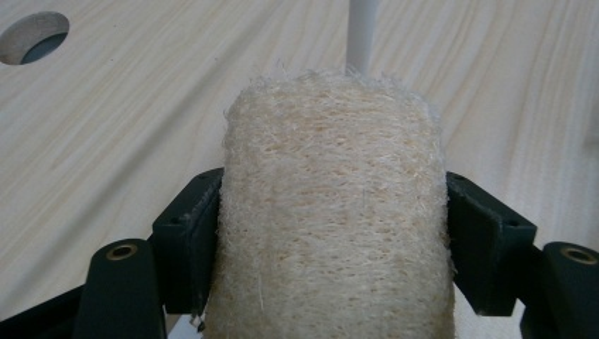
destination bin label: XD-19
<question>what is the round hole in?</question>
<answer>the round hole is in the pale wood-grain surface.</answer>
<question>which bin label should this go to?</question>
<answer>bin XD-19</answer>
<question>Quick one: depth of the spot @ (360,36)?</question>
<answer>91 millimeters</answer>
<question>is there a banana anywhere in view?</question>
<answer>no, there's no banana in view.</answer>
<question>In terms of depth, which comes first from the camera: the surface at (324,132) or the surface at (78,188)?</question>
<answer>the surface at (324,132)</answer>
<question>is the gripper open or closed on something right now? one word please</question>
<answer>closed</answer>
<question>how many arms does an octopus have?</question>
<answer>eight arms</answer>
